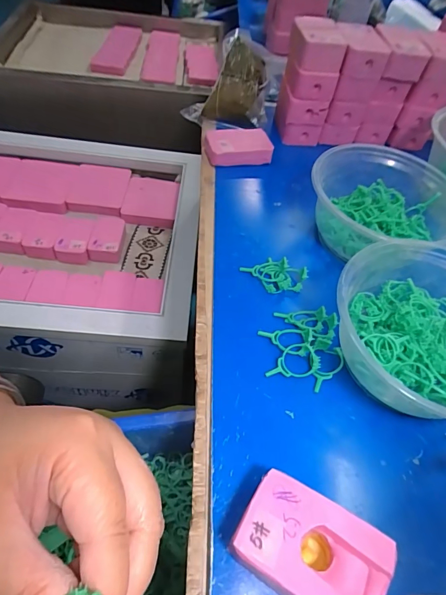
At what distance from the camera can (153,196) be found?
0.68 m

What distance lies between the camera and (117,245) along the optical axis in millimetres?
559

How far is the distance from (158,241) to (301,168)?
10.70 inches

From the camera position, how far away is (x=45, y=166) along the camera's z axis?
0.66 metres

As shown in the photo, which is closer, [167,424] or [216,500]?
[216,500]

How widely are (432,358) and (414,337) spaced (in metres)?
0.02

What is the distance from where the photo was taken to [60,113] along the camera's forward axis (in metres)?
0.74

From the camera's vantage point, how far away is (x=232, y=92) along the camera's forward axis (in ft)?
1.48

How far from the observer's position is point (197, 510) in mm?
217

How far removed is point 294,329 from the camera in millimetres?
289

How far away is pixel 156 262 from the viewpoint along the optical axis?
1.914ft

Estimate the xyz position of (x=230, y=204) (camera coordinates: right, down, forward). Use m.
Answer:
(0.008, -0.095, 0.379)

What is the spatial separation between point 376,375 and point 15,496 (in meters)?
0.21

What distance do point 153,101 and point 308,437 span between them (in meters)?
0.70

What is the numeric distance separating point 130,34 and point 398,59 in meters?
0.75

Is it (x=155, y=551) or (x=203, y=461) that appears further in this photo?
(x=203, y=461)

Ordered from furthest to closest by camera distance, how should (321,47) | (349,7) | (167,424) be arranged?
(349,7), (321,47), (167,424)

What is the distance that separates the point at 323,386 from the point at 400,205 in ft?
0.65

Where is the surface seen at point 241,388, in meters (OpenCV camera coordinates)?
(0.013, 0.064, 0.259)

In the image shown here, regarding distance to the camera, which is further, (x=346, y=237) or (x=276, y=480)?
(x=346, y=237)

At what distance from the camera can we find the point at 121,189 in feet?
2.23

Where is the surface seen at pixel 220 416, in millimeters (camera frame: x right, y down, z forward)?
(-2, 79, 247)

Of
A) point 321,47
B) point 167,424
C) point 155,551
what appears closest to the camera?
point 155,551
